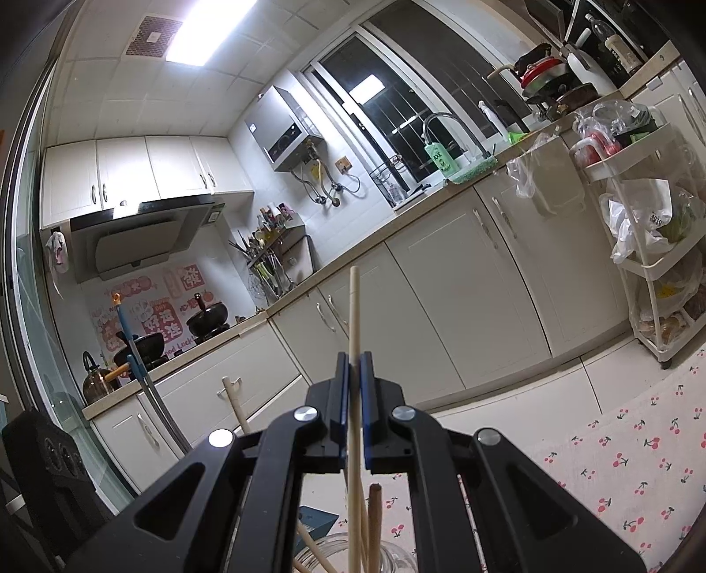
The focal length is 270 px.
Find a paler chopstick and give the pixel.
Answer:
(354, 309)

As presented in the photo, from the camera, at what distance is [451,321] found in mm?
932

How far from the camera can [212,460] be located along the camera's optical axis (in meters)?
0.06

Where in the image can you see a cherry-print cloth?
(618, 463)

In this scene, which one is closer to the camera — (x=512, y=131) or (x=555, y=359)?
(x=555, y=359)

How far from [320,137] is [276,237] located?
0.69 metres

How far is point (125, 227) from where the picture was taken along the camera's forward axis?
3.295 ft

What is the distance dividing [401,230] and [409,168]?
74.8 cm

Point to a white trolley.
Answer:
(653, 265)

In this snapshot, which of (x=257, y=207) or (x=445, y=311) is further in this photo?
(x=257, y=207)

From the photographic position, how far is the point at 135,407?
26.65 inches

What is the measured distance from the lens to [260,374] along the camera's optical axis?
1177mm

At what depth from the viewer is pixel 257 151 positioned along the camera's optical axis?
5.690ft

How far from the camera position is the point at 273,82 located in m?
1.49

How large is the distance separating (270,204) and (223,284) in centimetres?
67.0

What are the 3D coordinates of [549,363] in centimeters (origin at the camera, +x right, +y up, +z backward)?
(72.1, -25.3, -79.8)

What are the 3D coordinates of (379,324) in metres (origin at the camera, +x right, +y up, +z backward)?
(0.096, -0.116, -1.073)

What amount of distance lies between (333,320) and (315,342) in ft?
0.58

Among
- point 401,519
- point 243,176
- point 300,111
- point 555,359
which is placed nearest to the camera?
point 401,519

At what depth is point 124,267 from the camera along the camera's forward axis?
123.0cm
